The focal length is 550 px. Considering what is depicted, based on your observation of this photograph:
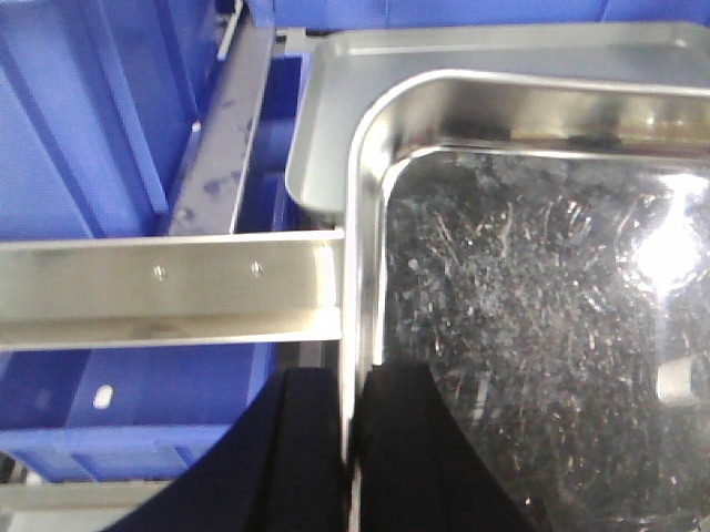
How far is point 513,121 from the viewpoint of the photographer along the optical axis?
189 mm

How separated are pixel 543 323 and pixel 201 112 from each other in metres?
0.338

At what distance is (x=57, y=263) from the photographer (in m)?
0.330

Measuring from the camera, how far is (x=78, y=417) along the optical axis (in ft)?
2.750

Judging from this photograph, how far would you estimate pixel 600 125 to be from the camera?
0.637 feet

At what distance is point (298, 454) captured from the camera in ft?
0.272

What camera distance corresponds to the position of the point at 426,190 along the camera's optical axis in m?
0.156

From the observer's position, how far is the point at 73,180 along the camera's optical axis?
31.8cm

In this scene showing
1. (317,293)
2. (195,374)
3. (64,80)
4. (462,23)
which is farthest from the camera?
(195,374)

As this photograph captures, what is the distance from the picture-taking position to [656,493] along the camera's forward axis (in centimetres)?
17.2

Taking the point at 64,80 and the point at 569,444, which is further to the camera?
the point at 64,80

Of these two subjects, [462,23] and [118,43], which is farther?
[462,23]

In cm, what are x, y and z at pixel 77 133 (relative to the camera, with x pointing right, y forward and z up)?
(-14.1, 29.4, 5.6)

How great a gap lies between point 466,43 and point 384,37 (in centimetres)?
7.3

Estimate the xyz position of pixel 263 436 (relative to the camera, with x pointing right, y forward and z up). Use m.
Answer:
(-0.012, 0.085, -0.030)

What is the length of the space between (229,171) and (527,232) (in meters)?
0.268

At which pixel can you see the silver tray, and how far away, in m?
(533, 288), 0.164 m

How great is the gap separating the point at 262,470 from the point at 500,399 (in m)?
0.100
